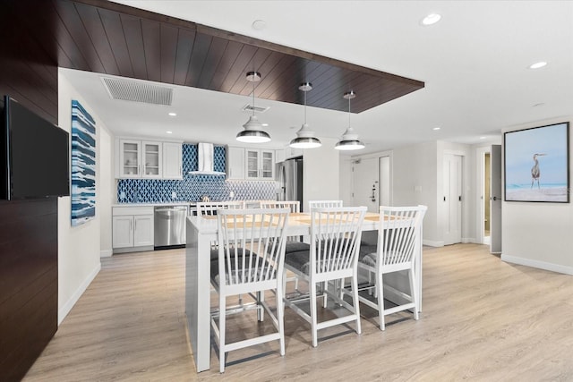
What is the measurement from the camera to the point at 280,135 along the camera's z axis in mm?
5293

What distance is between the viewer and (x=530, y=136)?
4461 mm

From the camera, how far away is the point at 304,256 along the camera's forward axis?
2.52 metres

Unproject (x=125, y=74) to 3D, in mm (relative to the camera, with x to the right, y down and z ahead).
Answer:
(-1326, -961, 2426)

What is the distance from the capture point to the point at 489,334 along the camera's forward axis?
2.35m

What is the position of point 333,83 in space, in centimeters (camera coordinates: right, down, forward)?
(43, -98, 269)

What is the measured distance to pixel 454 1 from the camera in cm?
161

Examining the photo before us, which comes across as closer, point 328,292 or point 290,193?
point 328,292

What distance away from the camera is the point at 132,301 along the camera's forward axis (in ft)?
9.84

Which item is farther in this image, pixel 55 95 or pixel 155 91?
pixel 155 91

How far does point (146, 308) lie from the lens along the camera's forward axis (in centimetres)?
285

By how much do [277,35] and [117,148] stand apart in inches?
183

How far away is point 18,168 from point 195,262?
3.62 feet

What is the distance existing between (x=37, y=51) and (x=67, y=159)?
0.75m

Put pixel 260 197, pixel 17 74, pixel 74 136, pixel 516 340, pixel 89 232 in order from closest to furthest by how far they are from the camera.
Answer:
pixel 17 74 → pixel 516 340 → pixel 74 136 → pixel 89 232 → pixel 260 197

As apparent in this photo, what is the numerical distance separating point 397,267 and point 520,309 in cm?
140

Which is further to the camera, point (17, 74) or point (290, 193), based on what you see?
point (290, 193)

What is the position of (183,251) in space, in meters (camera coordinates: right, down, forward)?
(-1.89, 1.11, 5.38)

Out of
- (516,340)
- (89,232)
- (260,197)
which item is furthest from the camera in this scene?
(260,197)

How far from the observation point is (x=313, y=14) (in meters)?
1.75

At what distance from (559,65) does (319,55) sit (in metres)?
2.00

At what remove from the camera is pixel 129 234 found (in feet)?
17.3

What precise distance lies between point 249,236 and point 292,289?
1.65 metres
